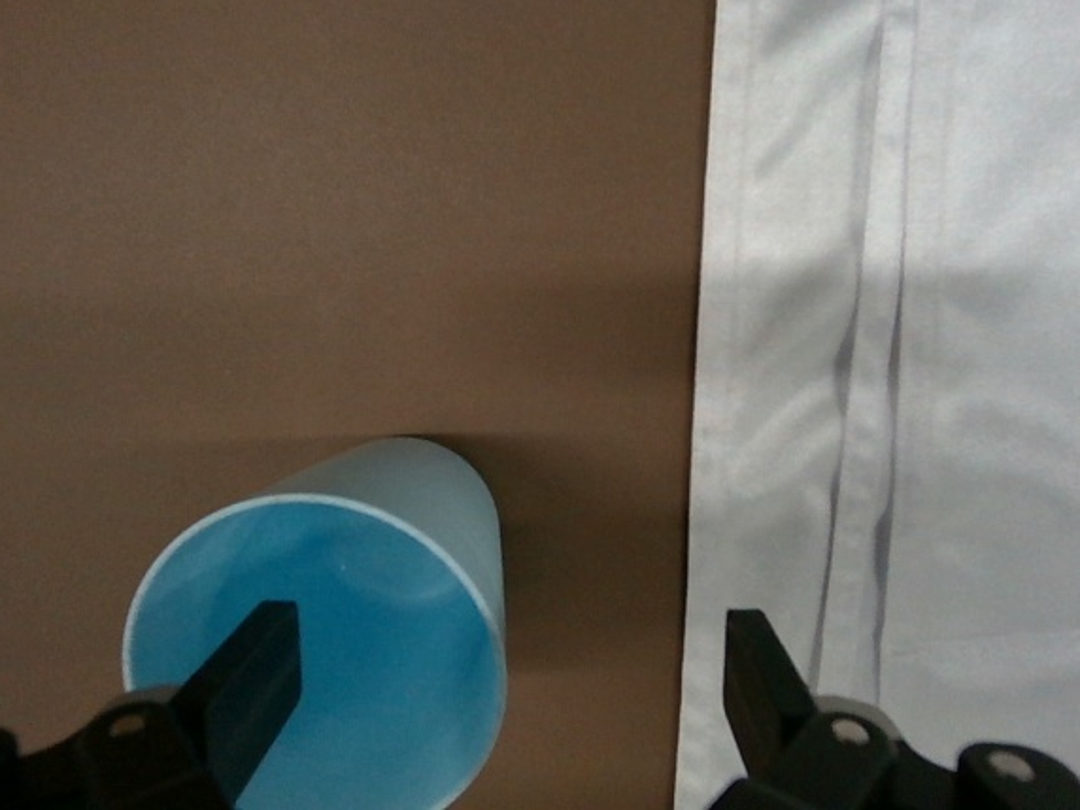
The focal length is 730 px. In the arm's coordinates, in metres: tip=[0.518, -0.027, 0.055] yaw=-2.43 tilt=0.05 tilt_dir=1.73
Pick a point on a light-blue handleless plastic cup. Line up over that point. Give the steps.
Light-blue handleless plastic cup: pixel (378, 537)
Going straight down, the gripper lands at: (513, 641)
Error right in the picture ≈ -0.047 m
Error up in the picture ≈ 0.002 m
Picture right, in the arm's axes = (cos(yaw), sin(yaw)) = (cos(-2.43), sin(-2.43)) = (-0.757, -0.653)
Picture up, in the arm's axes = (-sin(yaw), cos(yaw)) = (0.653, -0.757)
Move = error right × picture right + error up × picture up = -0.047 × (-0.757, -0.653) + 0.002 × (0.653, -0.757) = (0.037, 0.029) m
New position = tip + move = (0.518, -0.027) + (0.037, 0.029) = (0.555, 0.002) m
Length of the move = √(0.037² + 0.029²) = 0.047 m
Lined up before moving (within 0.02 m)? 0.047 ≥ 0.02, so no
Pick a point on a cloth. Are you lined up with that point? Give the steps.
Cloth: pixel (924, 440)
Going straight down, the gripper lands at: (513, 641)
Error right in the picture ≈ 0.116 m
Error up in the picture ≈ 0.031 m
Picture right, in the arm's axes = (cos(yaw), sin(yaw)) = (cos(-2.43), sin(-2.43)) = (-0.757, -0.653)
Picture up, in the arm's axes = (-sin(yaw), cos(yaw)) = (0.653, -0.757)
Move = error right × picture right + error up × picture up = 0.116 × (-0.757, -0.653) + 0.031 × (0.653, -0.757) = (-0.068, -0.099) m
New position = tip + move = (0.518, -0.027) + (-0.068, -0.099) = (0.450, -0.126) m
Length of the move = √((-0.068)² + (-0.099)²) = 0.120 m
Lined up (within 0.02 m)? 0.120 ≥ 0.02, so no
